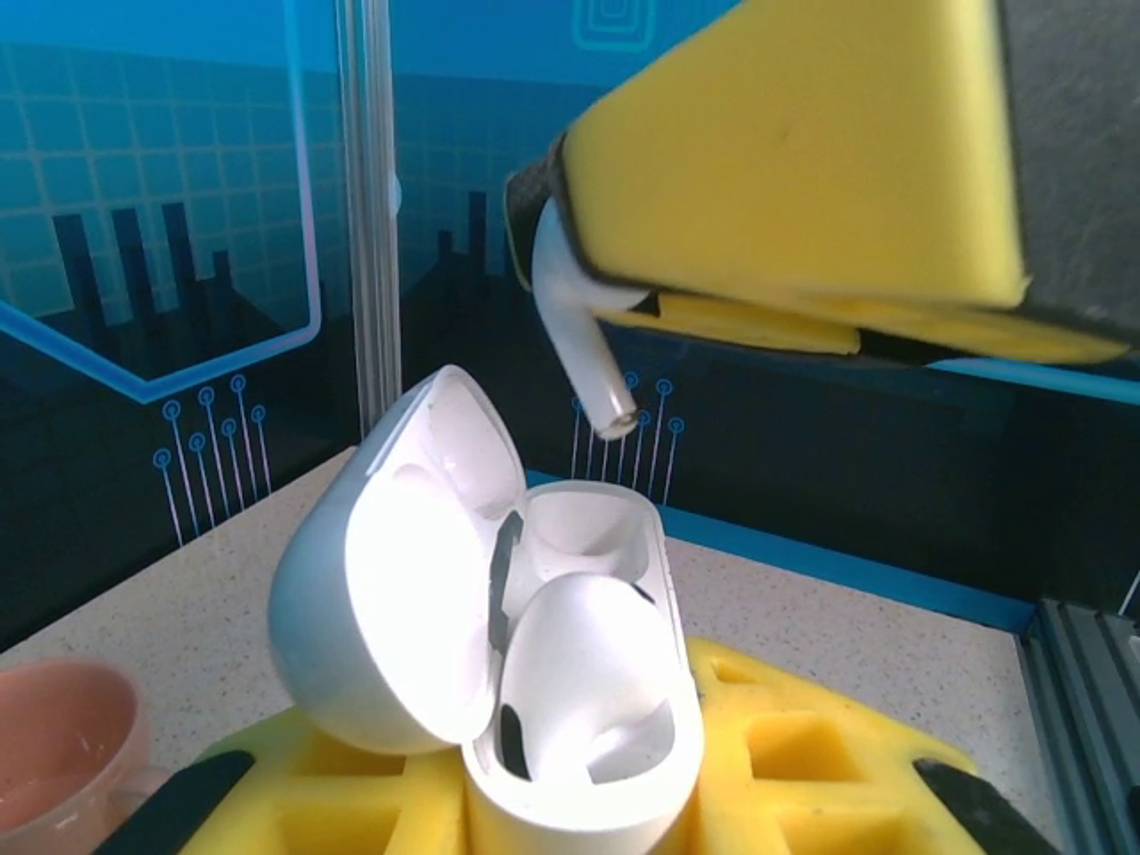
The estimated depth of the white earbud at <592, 667> from the camera is 5.6 cm.
The white earbud at <592, 667> has a width of 1.5 cm.
In this image, the depth of the lid is roughly 7.3 cm.
The charging case is at a depth of 5.6 cm.
The distance from the white earbud at <592, 667> to the lid at <446, 481> is 2.6 cm.
